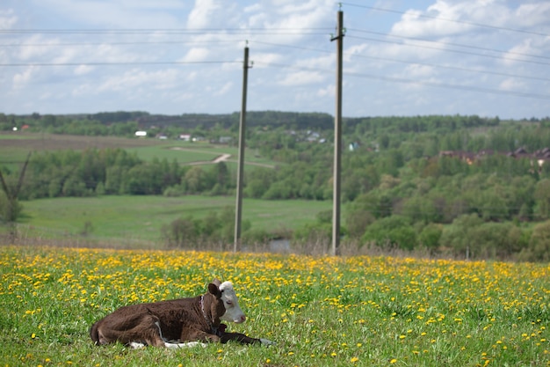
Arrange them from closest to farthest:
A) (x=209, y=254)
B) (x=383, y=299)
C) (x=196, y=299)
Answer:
(x=196, y=299), (x=383, y=299), (x=209, y=254)

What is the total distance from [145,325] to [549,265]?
1508cm

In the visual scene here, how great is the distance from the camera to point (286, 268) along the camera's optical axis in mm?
15688

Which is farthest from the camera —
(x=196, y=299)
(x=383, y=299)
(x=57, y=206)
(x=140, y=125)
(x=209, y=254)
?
(x=57, y=206)

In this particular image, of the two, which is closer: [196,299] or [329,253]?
[196,299]

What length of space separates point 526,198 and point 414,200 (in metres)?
11.9

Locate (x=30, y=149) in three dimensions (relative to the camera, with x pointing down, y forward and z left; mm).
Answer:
(-3156, 62375, 22540)

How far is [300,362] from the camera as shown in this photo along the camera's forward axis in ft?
25.7

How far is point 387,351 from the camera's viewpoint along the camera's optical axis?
27.4ft

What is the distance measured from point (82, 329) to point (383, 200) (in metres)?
71.7

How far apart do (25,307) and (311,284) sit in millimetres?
5260

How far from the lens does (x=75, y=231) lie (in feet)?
238

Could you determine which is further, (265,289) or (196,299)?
(265,289)

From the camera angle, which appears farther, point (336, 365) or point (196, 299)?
point (196, 299)

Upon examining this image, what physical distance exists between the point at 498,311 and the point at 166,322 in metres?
5.54

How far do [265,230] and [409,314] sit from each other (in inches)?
2414

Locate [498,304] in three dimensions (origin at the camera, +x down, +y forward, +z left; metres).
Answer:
(2.08, 11.69, -3.86)

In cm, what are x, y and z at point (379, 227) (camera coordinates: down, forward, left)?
(452, 6962, -1071)

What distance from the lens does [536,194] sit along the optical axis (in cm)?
7188

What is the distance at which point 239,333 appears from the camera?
8750mm

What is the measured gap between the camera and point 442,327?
9.81m

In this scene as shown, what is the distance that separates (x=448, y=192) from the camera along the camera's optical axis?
77.8 m

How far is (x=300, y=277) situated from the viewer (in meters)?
14.1
